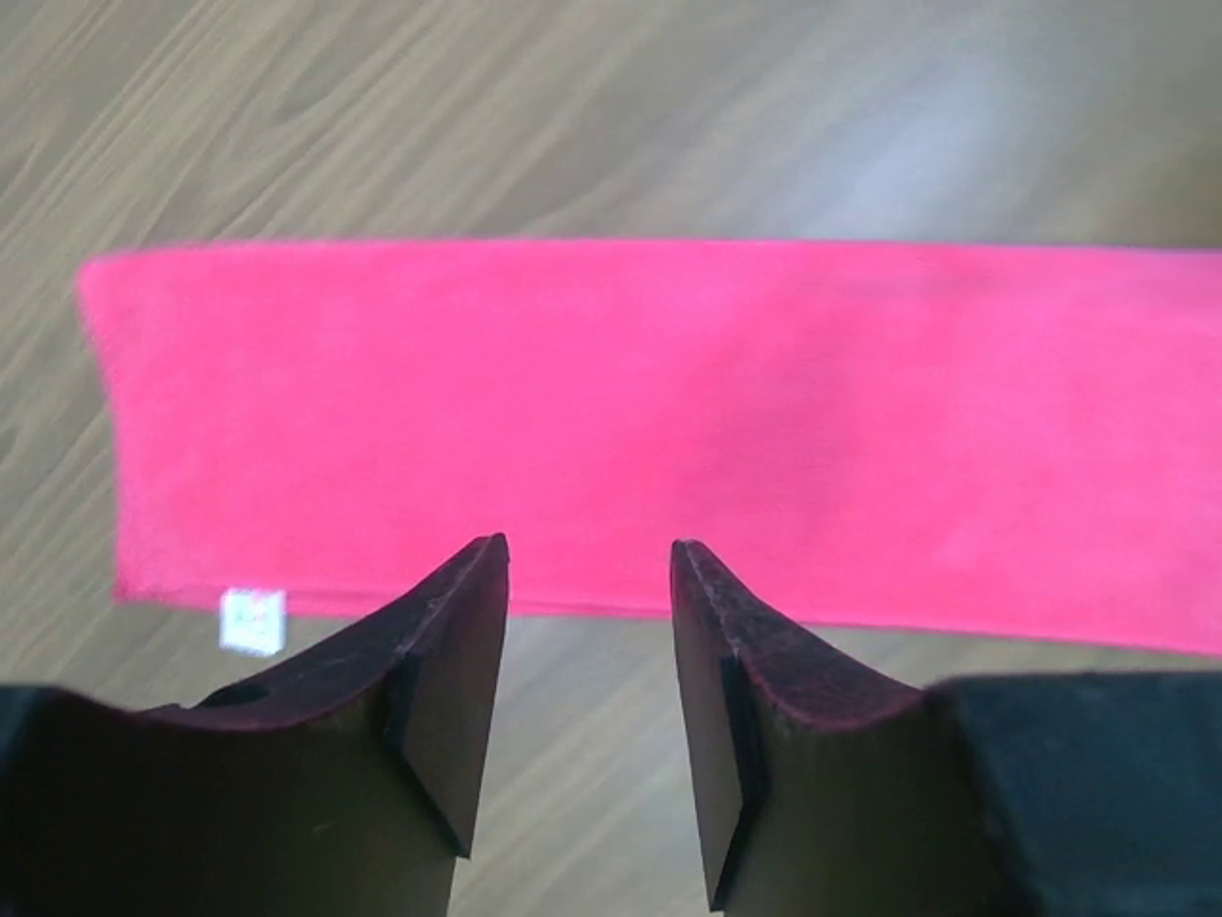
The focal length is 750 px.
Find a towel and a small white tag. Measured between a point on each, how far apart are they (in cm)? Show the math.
Towel: at (669, 421), depth ≈ 29.7 cm
Small white tag: at (252, 619), depth ≈ 31.7 cm
Difference across the image ≈ 19.5 cm
Depth difference = 31.7 - 29.7 = 2.0 cm
Total distance = √(difference across the image² + depth difference²) = √(19.5² + 2.0²) = 19.6 cm
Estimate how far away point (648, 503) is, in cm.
29.9
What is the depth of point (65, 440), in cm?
32.3
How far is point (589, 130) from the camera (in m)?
0.297
